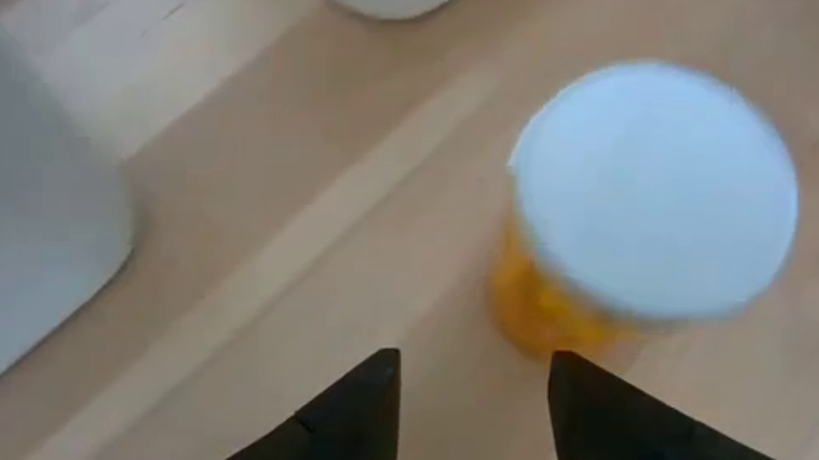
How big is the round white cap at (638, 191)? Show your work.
Actual size ≈ 4.7 cm
Opposite edges: (515, 191), (797, 191)
Size in the image = 797 − 515 = 282 px
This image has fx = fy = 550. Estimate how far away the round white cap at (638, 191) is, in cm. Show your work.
Distance from the camera = focal length × actual size / size in the image = 550 × 4.7 / 282 = 9.2 cm
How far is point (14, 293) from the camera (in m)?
0.12
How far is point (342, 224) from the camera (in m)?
0.15
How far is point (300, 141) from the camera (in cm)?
15.9
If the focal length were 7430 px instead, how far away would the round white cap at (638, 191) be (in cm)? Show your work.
Distance from the camera = focal length × actual size / size in the image = 7430 × 4.7 / 282 = 123.8 cm
